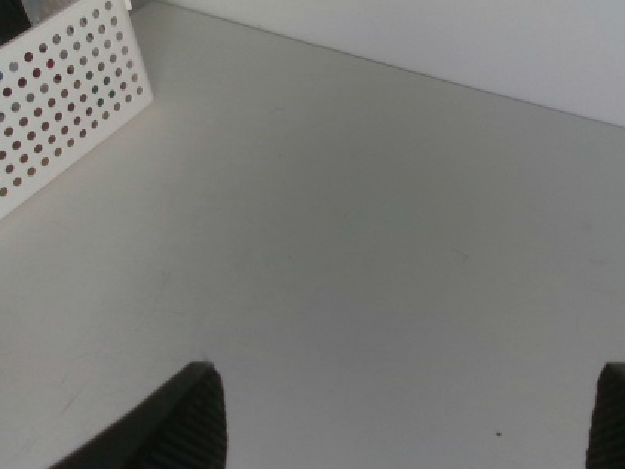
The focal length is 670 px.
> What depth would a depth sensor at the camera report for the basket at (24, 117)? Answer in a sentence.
Its depth is about 61.2 centimetres.
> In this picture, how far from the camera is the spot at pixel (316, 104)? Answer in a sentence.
It's about 71.0 centimetres away.
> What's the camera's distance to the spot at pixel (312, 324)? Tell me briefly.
Somewhere near 52.2 centimetres.
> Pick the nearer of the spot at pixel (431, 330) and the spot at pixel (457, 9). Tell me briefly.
Looks like the spot at pixel (431, 330).
